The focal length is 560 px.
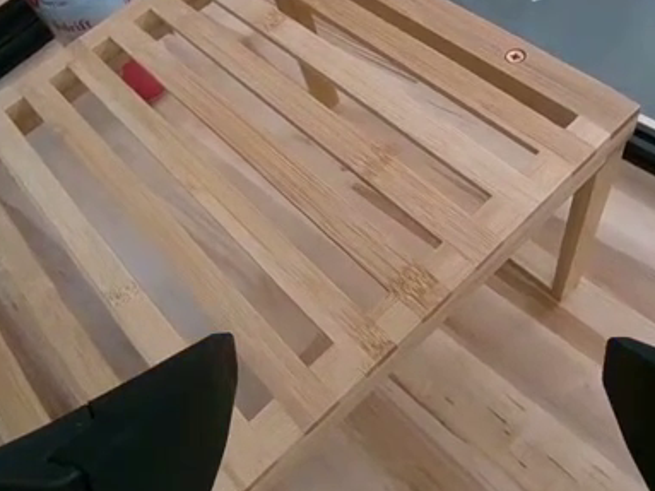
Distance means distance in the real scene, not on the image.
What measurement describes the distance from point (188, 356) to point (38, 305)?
0.168 m

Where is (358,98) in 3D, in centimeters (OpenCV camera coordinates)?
(1.4, -6.4, 24.4)

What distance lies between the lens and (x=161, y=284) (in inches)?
8.81

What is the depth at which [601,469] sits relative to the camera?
294 mm

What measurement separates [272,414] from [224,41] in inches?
7.54

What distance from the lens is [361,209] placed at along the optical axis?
0.720 ft

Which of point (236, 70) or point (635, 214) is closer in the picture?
point (236, 70)

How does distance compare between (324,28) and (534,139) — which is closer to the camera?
(534,139)

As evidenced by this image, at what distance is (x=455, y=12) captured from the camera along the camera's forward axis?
0.258 m

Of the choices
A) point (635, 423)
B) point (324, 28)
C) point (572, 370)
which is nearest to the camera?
point (635, 423)

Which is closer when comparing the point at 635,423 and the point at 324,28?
the point at 635,423

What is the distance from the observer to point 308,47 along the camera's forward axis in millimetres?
269

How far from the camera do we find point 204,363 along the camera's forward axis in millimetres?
91

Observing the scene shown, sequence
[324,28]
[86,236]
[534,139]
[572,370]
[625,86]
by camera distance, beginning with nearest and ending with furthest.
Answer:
[534,139] < [86,236] < [324,28] < [572,370] < [625,86]

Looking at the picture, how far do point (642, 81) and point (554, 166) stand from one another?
1486 millimetres

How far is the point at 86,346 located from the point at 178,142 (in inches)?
3.84

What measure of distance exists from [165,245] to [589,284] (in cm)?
26.4

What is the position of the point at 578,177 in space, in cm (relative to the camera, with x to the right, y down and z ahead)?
(9.9, -2.7, 21.0)

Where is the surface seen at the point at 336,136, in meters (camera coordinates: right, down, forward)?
(0.004, -0.047, 0.238)

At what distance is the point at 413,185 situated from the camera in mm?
218

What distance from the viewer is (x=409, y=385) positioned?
344 millimetres

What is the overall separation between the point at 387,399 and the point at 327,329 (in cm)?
16.5

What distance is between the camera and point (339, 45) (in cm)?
27.8
